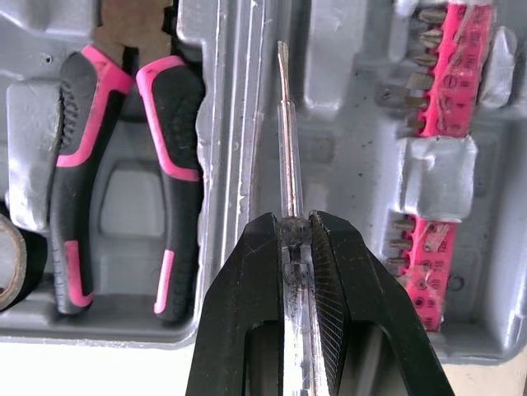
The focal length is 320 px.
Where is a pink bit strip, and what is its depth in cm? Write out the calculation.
Pixel: (112, 78)
Edge pixels: (86, 159), (109, 59)
Size in the image = sqrt((109 - 86)^2 + (159 - 59)^2) = 103 px
Actual size ≈ 3.6 cm
Depth = focal length * actual size / size in the image = 320 * 3.6 / 103 = 11.2 cm
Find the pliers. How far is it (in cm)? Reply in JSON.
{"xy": [95, 84], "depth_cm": 10.9}
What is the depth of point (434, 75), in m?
0.118
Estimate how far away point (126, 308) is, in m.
0.127
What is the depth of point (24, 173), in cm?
11.5
